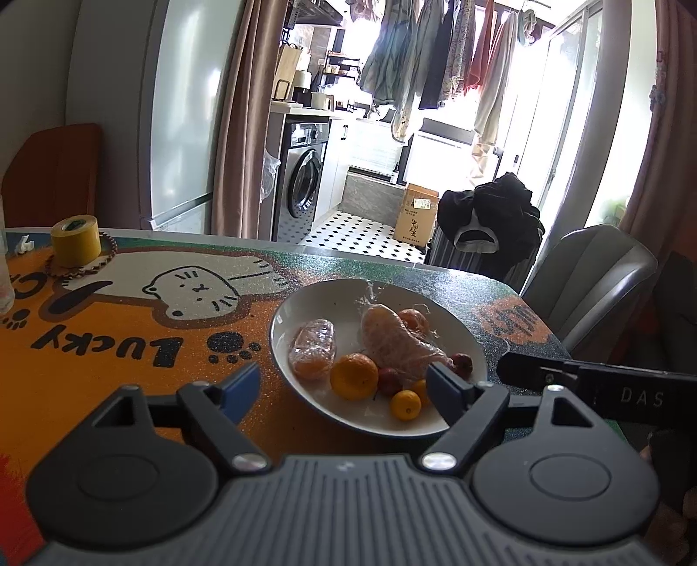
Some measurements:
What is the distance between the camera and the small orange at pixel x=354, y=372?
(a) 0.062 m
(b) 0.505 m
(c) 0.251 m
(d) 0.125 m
c
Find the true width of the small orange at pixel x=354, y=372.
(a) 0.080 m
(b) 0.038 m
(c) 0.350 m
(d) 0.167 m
b
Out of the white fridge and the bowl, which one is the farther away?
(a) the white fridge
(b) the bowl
a
